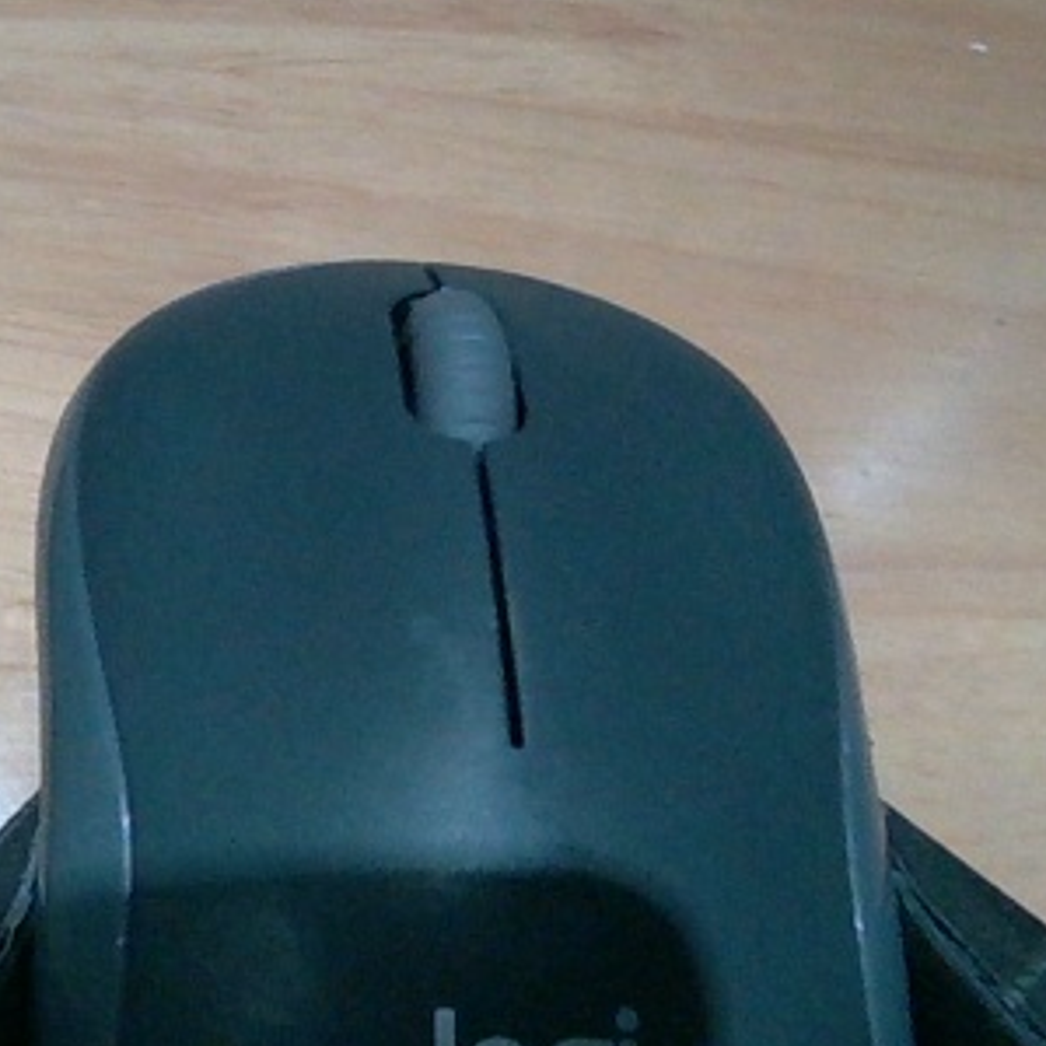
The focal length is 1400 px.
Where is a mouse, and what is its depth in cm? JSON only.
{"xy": [474, 970], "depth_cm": 7.3}
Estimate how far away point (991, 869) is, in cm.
12.6
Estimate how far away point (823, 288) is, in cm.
17.1
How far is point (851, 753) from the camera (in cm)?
8.7
